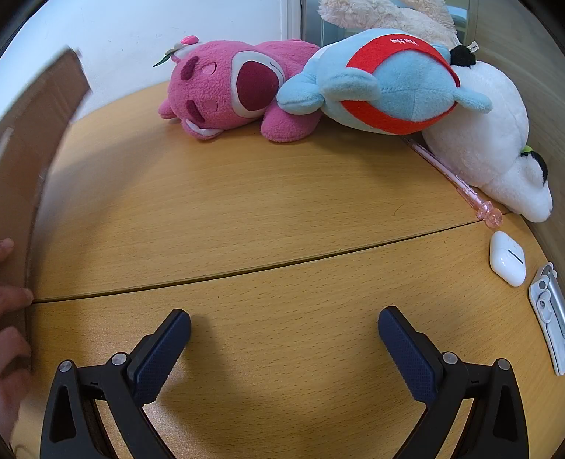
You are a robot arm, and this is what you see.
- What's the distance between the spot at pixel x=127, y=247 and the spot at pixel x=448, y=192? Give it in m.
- Around 0.287 metres, point to point.
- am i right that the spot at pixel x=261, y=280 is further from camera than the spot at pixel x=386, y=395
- yes
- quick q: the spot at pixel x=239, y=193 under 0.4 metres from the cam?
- yes
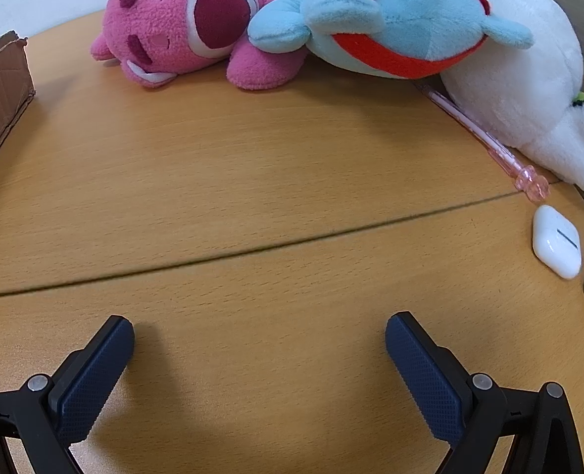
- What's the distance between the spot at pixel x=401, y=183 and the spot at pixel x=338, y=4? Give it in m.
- Around 0.103 metres, point to point.
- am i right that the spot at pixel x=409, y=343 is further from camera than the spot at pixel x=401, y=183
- no
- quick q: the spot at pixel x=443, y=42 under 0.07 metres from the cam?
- no
